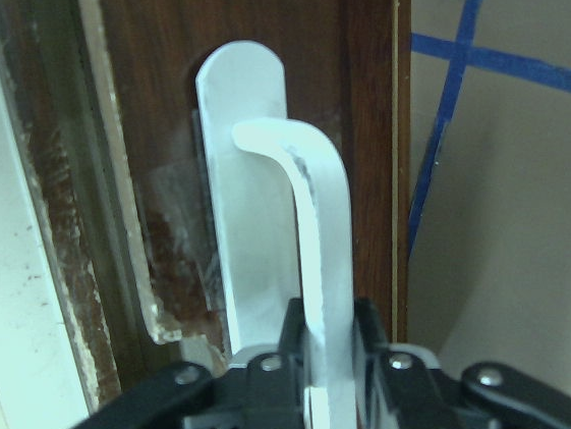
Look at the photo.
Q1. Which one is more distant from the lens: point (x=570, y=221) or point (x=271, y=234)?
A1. It would be point (x=570, y=221).

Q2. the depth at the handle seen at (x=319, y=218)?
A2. 115 mm, roughly.

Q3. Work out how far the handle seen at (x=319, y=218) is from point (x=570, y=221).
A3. Somewhere around 175 mm.

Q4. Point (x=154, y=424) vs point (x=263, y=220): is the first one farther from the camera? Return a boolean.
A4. false

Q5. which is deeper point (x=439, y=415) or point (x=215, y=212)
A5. The farther one is point (x=215, y=212).

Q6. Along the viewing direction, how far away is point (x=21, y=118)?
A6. It's about 151 mm away.

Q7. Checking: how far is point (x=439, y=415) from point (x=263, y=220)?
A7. Estimated: 74 mm.

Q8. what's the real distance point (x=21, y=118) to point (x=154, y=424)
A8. Approximately 108 mm.

